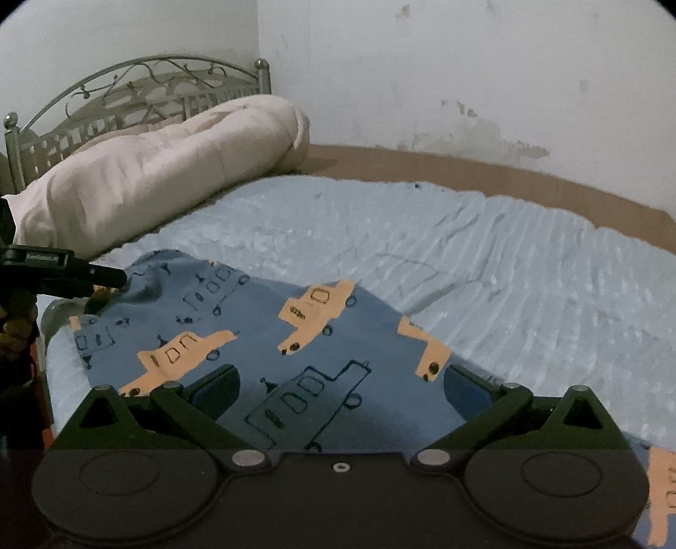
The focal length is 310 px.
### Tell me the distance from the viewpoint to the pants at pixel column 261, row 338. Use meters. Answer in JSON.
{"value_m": 0.230}

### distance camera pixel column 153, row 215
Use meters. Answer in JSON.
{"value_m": 0.515}

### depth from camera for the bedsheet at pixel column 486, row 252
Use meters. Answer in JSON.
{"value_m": 0.341}

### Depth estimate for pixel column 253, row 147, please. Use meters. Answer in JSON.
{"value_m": 0.724}

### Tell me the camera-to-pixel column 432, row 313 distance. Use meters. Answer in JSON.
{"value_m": 0.256}

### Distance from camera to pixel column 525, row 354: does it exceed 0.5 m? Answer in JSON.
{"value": false}

